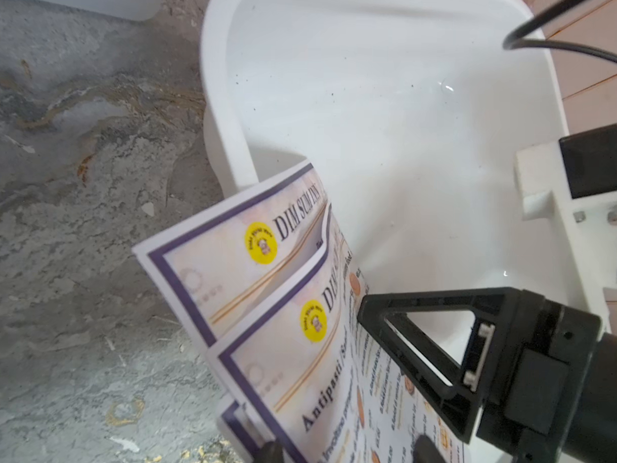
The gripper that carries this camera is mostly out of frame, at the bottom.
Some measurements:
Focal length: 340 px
How far in front of the tool tip does the DIM SUM INN menu at (320, 392) sit along the gripper's pointing direction, ignoring sideways offset in cm? Use a full sentence. -> Along the gripper's pointing direction, the DIM SUM INN menu at (320, 392) lies ahead of the fingertips by 1.9 centimeters.
The DIM SUM INN menu at (320, 392), left or right of the fingertips, and how much in cm? Use a full sentence. -> The left-right offset of the DIM SUM INN menu at (320, 392) with respect to the end effector is 0.9 centimeters to the left.
